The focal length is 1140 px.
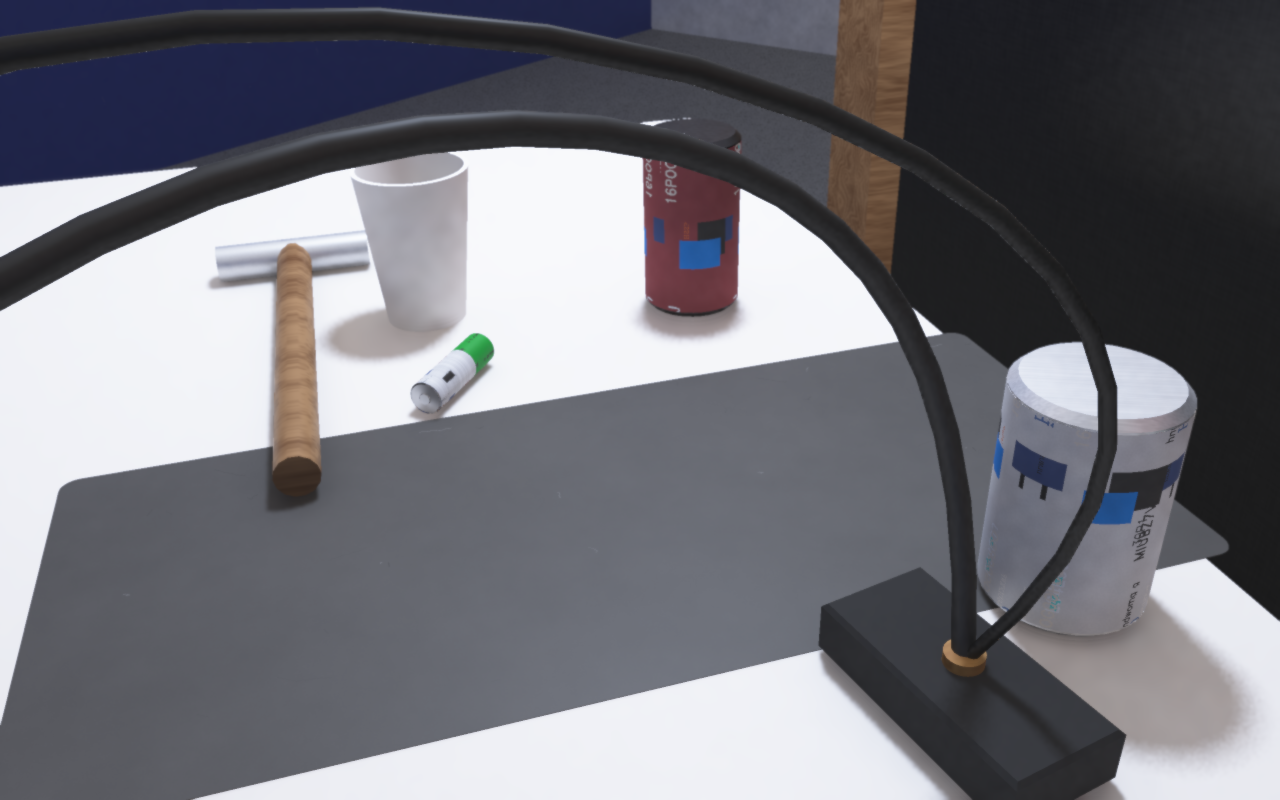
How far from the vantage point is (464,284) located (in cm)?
78.0

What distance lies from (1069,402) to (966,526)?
0.223 ft

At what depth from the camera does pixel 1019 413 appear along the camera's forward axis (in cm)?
46.6

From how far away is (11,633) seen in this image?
1.682 feet

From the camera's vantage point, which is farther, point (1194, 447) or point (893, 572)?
point (1194, 447)

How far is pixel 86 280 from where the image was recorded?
2.837 ft

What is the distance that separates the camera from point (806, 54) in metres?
4.294

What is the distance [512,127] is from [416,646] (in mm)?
274

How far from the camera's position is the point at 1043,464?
1.512 feet

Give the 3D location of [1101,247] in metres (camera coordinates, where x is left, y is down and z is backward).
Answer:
(-0.403, -0.133, -0.993)

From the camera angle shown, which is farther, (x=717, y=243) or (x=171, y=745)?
(x=717, y=243)

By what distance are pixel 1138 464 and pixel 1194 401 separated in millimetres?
38

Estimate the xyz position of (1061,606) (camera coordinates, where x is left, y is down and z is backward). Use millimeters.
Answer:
(-180, 88, -484)

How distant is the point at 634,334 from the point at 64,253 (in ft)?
1.745

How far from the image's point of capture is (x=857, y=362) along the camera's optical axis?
721 millimetres

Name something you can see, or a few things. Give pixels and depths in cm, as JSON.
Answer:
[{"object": "cup", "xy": [418, 236], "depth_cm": 73.3}, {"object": "can", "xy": [691, 229], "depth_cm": 75.0}]

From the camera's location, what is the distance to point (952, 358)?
72.3cm
